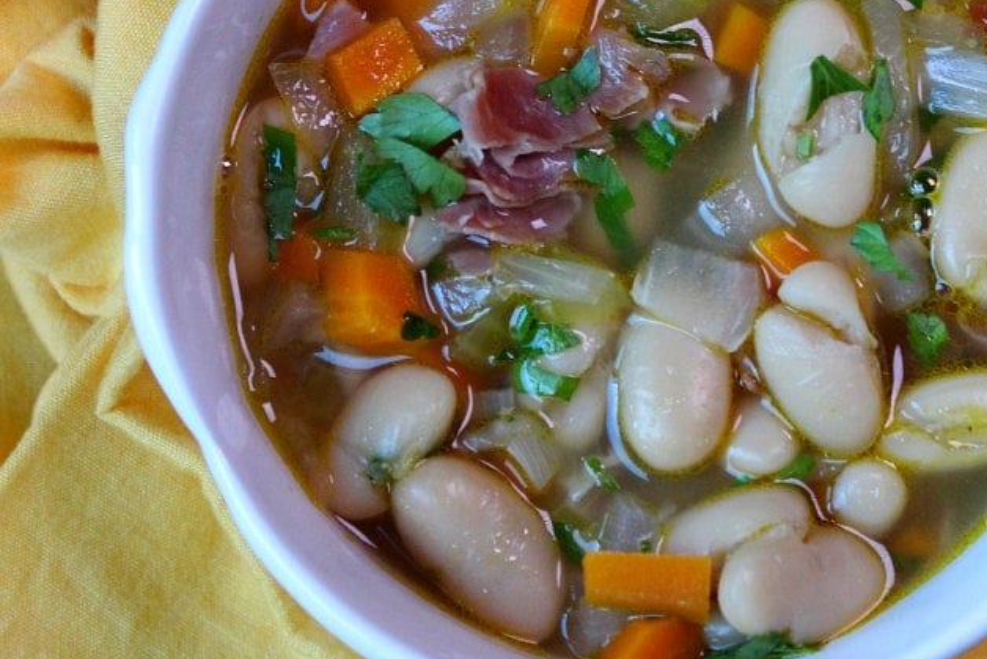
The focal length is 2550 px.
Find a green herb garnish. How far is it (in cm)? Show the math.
Location: (277, 186)
Opposite edges: (272, 263), (280, 126)
Size in pixels = sqrt((280 - 272)^2 + (263 - 126)^2) = 137 px
Physical size ≈ 1.6 cm
Depth = focal length * physical size / size in pixels = 2550 * 1.6 / 137 = 29.8 cm
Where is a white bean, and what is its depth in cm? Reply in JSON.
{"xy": [824, 134], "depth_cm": 30.6}
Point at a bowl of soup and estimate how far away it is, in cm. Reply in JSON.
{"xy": [660, 219], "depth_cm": 31.2}
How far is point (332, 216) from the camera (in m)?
0.309
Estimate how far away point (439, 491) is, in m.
0.303
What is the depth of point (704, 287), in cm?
30.9
